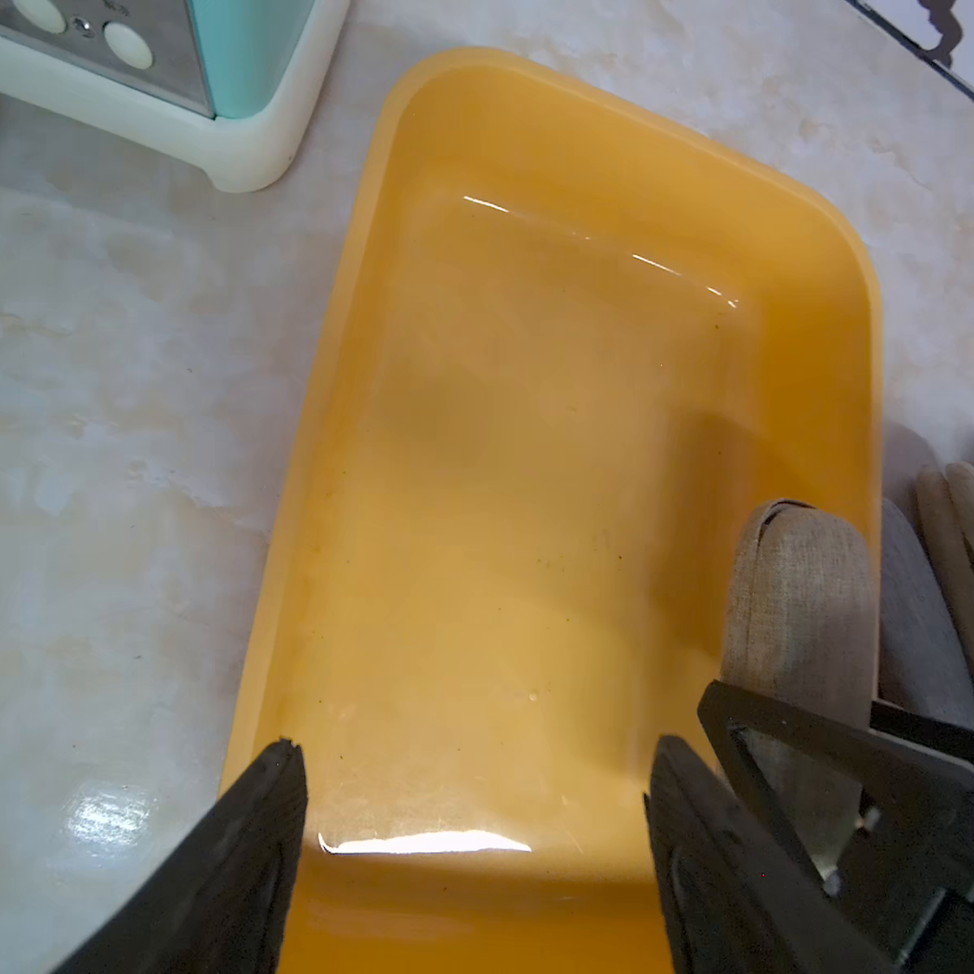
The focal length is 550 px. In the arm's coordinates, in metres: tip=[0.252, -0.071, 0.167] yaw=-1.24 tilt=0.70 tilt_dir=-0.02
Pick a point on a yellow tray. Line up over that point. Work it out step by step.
Yellow tray: pixel (600, 353)
Where the gripper would land: (368, 659)
Offset right in the picture ~ 0.116 m
Offset up in the picture ~ 0.141 m
Picture right, in the arm's axes = (cos(yaw), sin(yaw)) = (cos(-1.24), sin(-1.24)) = (0.325, -0.946)
Picture up, in the arm's axes = (-sin(yaw), cos(yaw)) = (0.946, 0.325)
Move = offset right * picture right + offset up * picture up = 0.116 * (0.325, -0.946) + 0.141 * (0.946, 0.325) = (0.171, -0.064) m
Target = tip + move = (0.252, -0.071) + (0.171, -0.064) = (0.423, -0.135) m
Length of the move = sqrt(0.171**2 + (-0.064)**2) = 0.183 m
Lined up before the move (within 0.02 m)? 0.183 >= 0.02, so no
